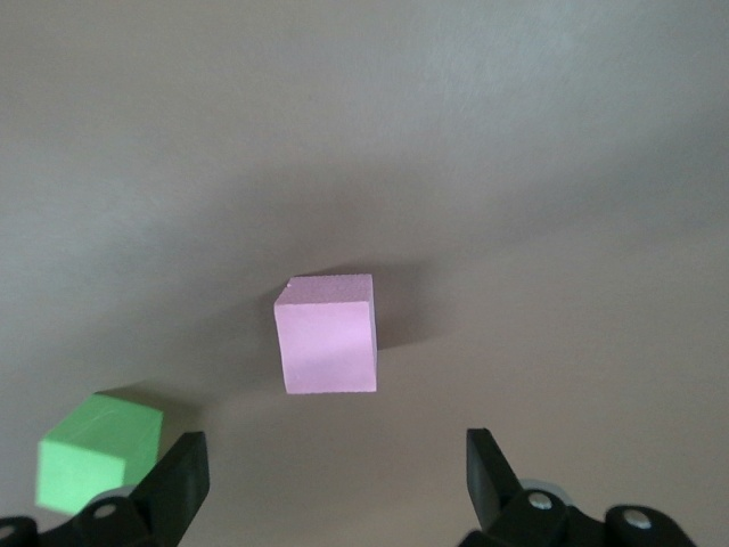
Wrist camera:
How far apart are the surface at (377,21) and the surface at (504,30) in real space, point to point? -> Straight line: 80 mm.
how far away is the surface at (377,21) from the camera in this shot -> It's 276 mm away.
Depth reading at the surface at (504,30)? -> Roughly 275 mm.
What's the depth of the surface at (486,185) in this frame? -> Somewhere near 303 mm.
